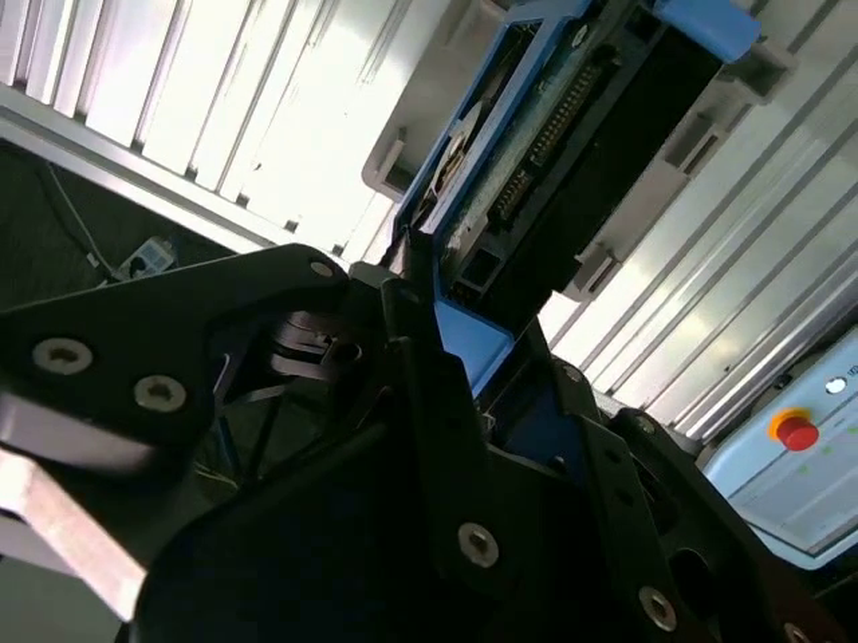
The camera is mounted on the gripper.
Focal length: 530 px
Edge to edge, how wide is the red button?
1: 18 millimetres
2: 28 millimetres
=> 2
